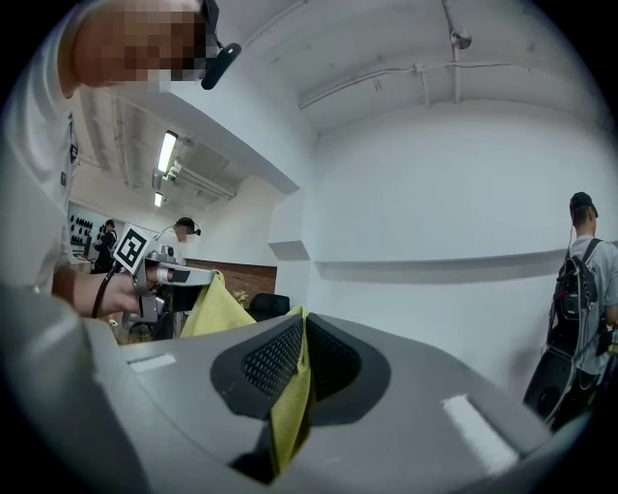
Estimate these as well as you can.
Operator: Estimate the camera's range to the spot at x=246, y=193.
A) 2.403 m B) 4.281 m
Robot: A)
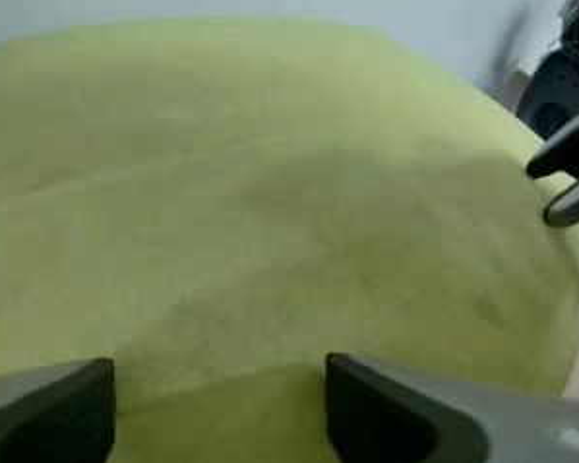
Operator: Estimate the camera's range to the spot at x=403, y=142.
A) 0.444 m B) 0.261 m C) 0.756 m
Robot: B)
